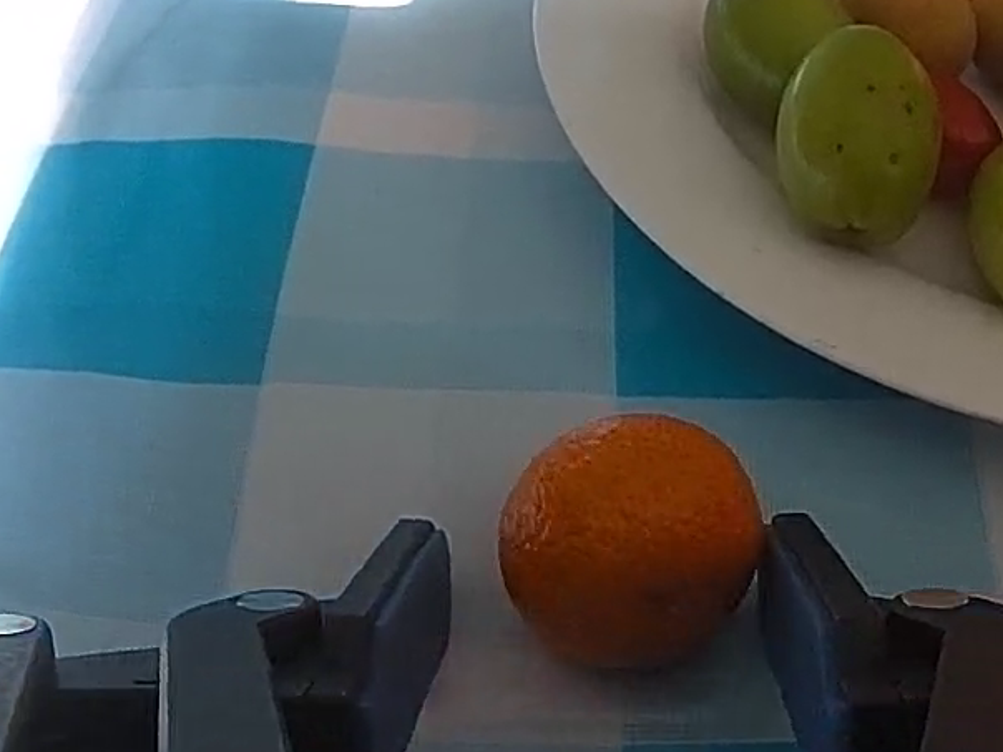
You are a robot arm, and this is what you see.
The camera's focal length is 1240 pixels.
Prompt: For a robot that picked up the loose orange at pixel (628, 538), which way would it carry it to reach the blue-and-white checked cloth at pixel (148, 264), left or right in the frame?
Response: Left.

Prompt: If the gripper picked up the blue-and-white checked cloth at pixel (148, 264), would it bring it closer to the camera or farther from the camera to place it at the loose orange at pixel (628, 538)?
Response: Closer.

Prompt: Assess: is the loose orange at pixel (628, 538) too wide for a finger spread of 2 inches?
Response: No.

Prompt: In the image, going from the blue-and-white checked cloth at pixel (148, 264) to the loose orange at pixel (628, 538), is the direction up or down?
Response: Down.

